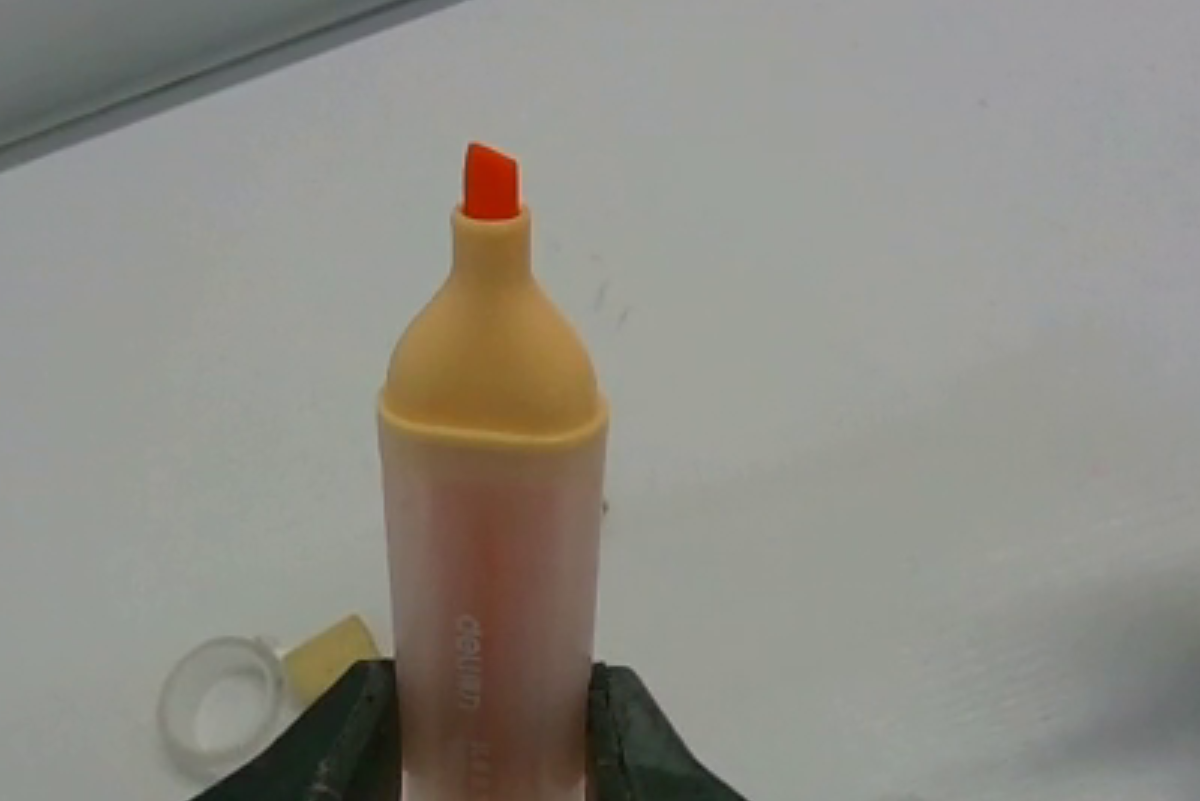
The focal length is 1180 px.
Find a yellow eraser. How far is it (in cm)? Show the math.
Pixel: (310, 661)
Opposite edges: (288, 685), (367, 630)
Span in the image = sqrt((367 - 288)**2 + (685 - 630)**2) = 96 px
True span ~ 3.5 cm
Distance = focal length * true span / span in the image = 1180 * 3.5 / 96 = 43.0 cm
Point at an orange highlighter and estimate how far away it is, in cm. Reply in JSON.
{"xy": [490, 400], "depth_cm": 10.9}
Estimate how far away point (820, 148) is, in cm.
49.0
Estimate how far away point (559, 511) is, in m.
0.116
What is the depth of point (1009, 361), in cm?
42.6
